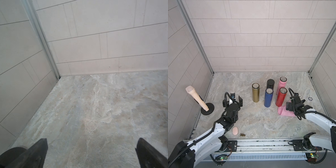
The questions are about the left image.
Looking at this photo, is point column 90, row 139 or point column 73, row 41 farther from where the picture was taken? -> point column 73, row 41
Looking at this photo, is point column 30, row 30 or point column 1, row 89 farther from where the picture was taken? -> point column 30, row 30
Looking at this photo, is point column 153, row 101 or point column 23, row 5 farther from where the picture was taken? -> point column 23, row 5
How far is point column 1, row 89 to point column 30, row 30 in centimeters? -> 27.6
Can you tell how far point column 35, row 73 is from the camera in centimeters? -> 47.8
